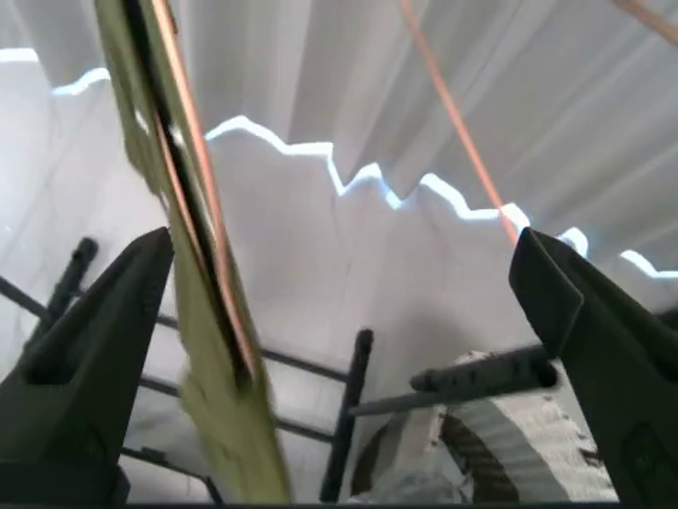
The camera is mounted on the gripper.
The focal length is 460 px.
is the spot at pixel (x=367, y=41) nearer to camera compared to the spot at pixel (x=495, y=340)
Answer: Yes
Can you tell if the spot at pixel (x=288, y=323) is more than 790 millimetres away from the camera?
Answer: Yes
What is the depth value of the spot at pixel (x=417, y=147)? No need to be exact. Don't use digits.
Answer: One thousand one hundred forty-three millimetres
Work out how far the spot at pixel (x=495, y=340) is from the spot at pixel (x=341, y=481). No need to be exact. Don't use digits.
Answer: Five hundred forty-eight millimetres
Could you check if the spot at pixel (x=40, y=71) is closer to the camera than 810 millimetres?
Answer: No
Need depth of the spot at pixel (x=341, y=481) from the camera. No need to be exact. Don't use digits.
Answer: One thousand thirteen millimetres
What is the distance between the spot at pixel (x=40, y=71) and the spot at pixel (x=367, y=41), measured point to point? No need to be exact. Don't use digits.
Answer: Nine hundred thirty millimetres
